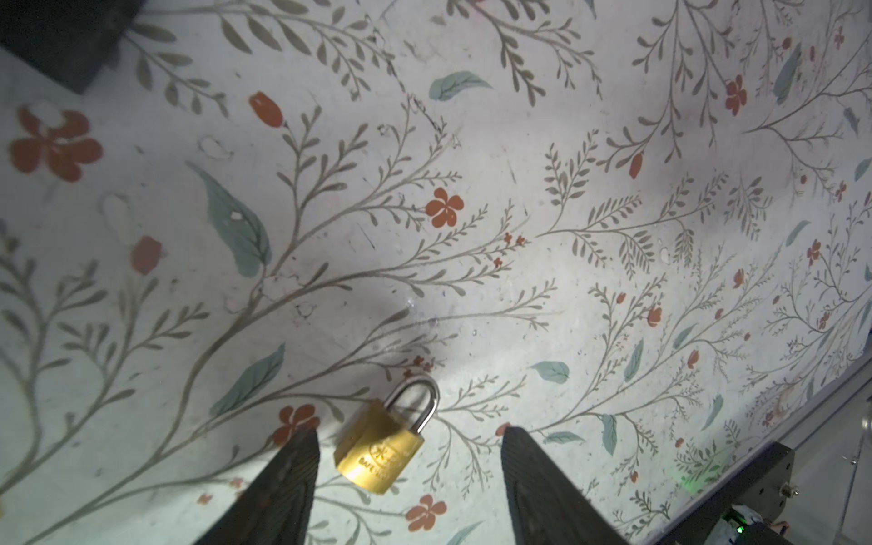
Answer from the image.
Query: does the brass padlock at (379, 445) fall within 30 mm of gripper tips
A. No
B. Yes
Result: B
